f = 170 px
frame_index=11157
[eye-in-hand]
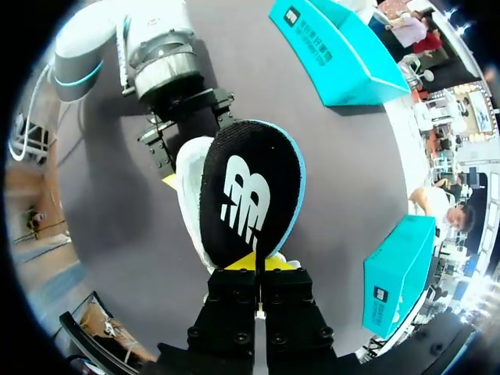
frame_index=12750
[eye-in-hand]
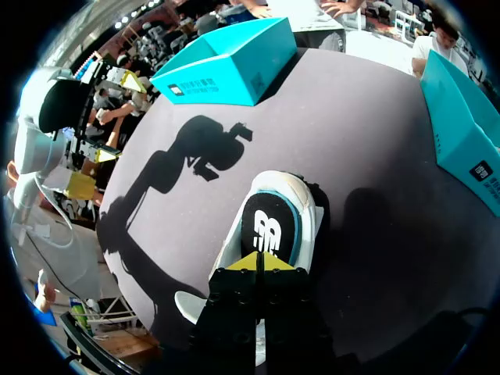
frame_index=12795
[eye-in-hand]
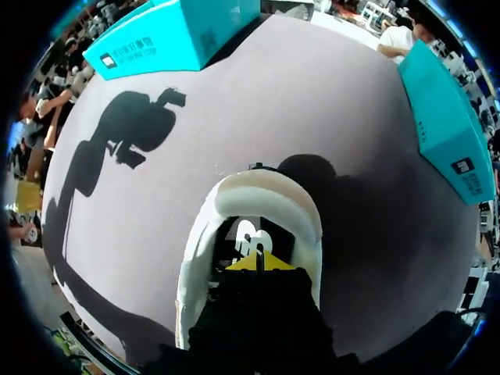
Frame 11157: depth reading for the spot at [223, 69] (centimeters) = 25.1
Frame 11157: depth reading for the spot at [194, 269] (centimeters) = 24.2
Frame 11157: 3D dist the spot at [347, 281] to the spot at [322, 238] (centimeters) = 17.2
